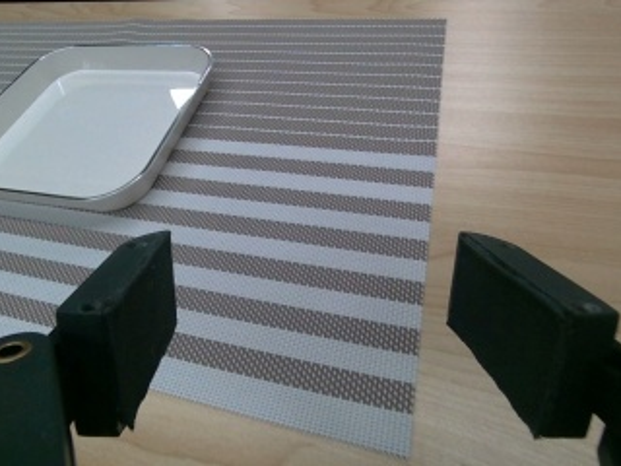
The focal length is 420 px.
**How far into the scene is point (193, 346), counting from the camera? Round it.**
About 18 cm

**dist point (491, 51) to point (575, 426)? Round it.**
About 28 cm

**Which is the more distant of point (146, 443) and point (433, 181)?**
Point (433, 181)

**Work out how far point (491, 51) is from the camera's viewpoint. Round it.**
About 29 cm

